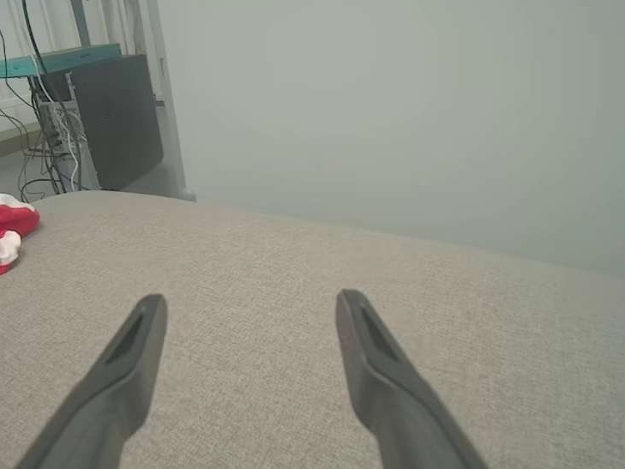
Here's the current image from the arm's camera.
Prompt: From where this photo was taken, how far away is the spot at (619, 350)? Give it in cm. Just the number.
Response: 27.4

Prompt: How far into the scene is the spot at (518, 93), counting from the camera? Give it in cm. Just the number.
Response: 60.5

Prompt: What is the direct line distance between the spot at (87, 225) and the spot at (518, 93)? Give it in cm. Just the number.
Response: 56.7

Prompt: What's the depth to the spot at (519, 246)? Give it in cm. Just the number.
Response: 68.0

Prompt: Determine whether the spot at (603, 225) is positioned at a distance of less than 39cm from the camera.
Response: No.

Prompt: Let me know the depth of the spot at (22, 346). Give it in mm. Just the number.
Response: 260

